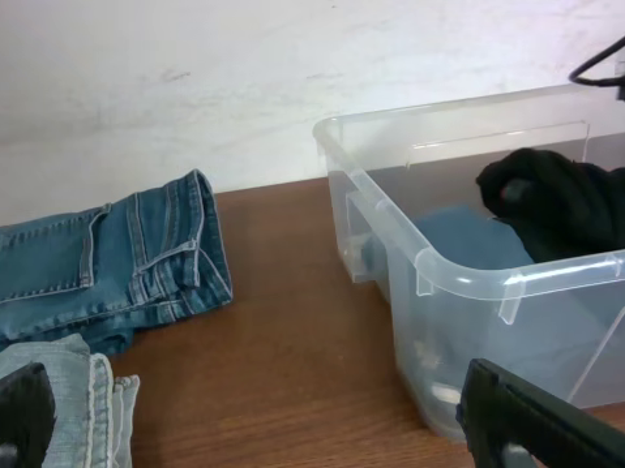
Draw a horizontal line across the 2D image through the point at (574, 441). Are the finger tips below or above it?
above
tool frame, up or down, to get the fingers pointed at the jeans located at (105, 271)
down
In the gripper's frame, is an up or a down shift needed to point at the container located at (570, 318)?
down
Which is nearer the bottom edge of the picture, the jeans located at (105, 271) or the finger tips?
the finger tips
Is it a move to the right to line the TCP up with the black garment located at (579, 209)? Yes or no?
yes
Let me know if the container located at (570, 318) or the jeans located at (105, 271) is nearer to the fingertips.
the container
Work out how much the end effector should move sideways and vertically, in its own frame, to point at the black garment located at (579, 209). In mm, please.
right 245 mm; down 53 mm
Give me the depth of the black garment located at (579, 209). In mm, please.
323 mm
